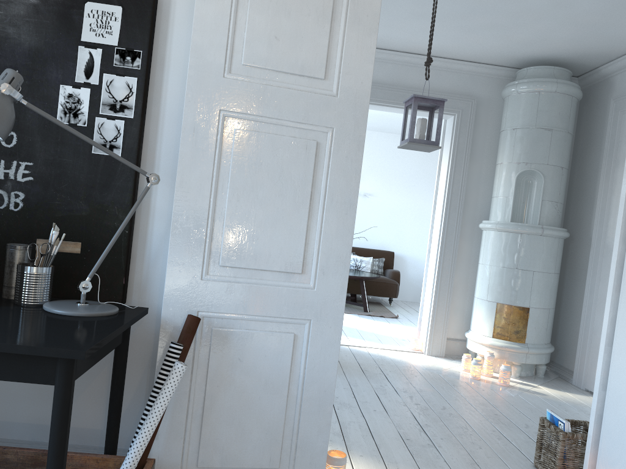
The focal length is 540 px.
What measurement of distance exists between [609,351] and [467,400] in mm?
1537

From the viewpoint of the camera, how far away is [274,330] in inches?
78.9

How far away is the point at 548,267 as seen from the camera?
15.4ft

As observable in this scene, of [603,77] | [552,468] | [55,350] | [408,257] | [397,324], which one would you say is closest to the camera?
[55,350]

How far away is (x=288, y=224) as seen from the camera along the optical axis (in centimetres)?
198

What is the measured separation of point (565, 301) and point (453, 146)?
1.81 meters

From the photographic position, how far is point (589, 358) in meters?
4.56

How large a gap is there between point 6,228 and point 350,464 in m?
1.82

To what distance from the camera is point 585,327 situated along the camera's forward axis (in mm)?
4655

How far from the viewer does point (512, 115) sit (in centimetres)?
484

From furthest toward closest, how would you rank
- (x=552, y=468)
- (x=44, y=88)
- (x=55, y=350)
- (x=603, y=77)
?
(x=603, y=77)
(x=552, y=468)
(x=44, y=88)
(x=55, y=350)

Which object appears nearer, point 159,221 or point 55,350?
point 55,350

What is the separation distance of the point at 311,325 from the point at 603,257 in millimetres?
3488

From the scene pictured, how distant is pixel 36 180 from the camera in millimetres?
1969

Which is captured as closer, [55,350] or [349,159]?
[55,350]

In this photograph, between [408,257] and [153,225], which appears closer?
[153,225]

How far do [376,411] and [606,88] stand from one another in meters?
3.60

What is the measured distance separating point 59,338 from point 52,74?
1.07m

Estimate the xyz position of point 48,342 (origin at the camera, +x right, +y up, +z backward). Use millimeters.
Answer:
(-652, -243, -1337)

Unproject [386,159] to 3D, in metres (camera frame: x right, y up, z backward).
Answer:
(1.24, 1.43, -9.17)

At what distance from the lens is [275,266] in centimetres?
198

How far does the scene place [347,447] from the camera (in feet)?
9.24

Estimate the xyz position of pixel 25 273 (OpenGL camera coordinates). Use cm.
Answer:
(-92, -9, -173)
